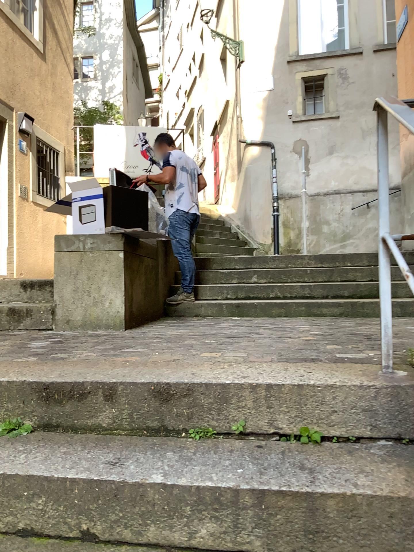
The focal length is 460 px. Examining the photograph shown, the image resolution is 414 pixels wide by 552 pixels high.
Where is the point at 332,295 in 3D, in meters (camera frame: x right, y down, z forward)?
(1.14, 0.19, 4.22)

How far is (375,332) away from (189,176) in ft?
8.34

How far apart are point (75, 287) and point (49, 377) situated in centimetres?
164

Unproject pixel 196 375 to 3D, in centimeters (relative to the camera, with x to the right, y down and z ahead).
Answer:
(-4, 33, 151)

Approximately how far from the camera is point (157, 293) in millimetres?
4043

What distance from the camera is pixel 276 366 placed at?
1604 mm

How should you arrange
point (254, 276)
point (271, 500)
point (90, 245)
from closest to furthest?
1. point (271, 500)
2. point (90, 245)
3. point (254, 276)

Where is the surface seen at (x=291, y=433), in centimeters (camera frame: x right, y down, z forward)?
(26, 49, 141)

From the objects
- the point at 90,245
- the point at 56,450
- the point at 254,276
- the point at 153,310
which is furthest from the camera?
the point at 254,276

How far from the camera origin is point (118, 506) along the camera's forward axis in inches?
46.3

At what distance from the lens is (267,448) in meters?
1.33

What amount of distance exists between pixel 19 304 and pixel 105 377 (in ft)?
6.49

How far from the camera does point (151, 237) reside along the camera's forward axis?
10.7 feet

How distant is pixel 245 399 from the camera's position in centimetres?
144

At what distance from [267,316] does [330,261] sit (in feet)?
4.54

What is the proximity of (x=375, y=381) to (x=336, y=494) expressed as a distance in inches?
16.1

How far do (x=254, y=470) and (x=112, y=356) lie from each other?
0.94 metres

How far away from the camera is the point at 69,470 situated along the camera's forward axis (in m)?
1.23

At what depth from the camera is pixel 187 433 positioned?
1.47m

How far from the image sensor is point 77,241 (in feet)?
10.3

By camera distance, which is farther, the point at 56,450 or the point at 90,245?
the point at 90,245
